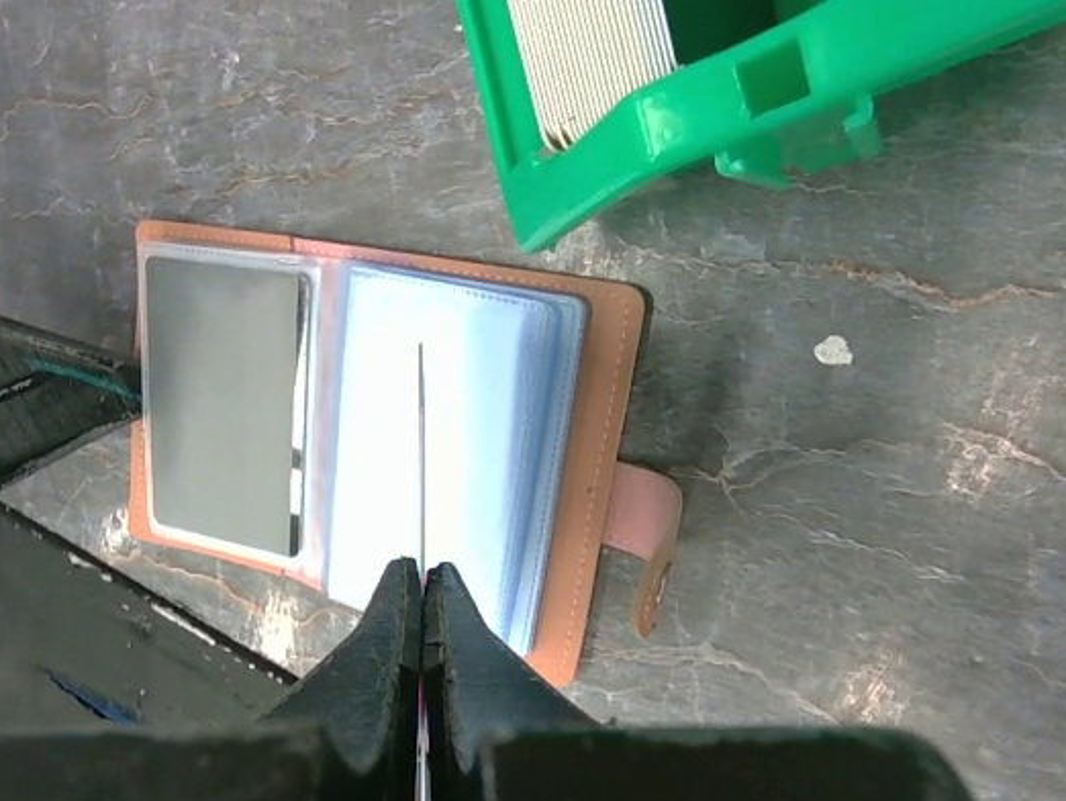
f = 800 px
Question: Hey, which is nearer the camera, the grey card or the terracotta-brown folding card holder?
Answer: the terracotta-brown folding card holder

